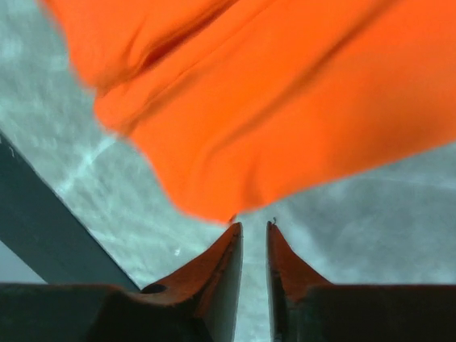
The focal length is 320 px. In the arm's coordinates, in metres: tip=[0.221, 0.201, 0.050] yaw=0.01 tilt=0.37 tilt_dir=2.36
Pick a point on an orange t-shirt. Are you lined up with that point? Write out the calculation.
Orange t-shirt: at (253, 102)
Where the gripper would land: (272, 191)
Gap right in the image ~ -0.010 m
Gap up in the image ~ 0.049 m
Image right, in the arm's axes = (cos(yaw), sin(yaw)) = (cos(0.01), sin(0.01)) = (1.000, 0.010)
Image up, in the arm's axes = (-sin(yaw), cos(yaw)) = (-0.010, 1.000)
Move = gap right * image right + gap up * image up = -0.010 * (1.000, 0.010) + 0.049 * (-0.010, 1.000) = (-0.010, 0.049) m
New position = tip + move = (0.221, 0.201) + (-0.010, 0.049) = (0.211, 0.250) m
Distance to move = sqrt((-0.010)**2 + 0.049**2) = 0.050 m
Lined up (within 0.02 m)? 0.050 >= 0.02, so no
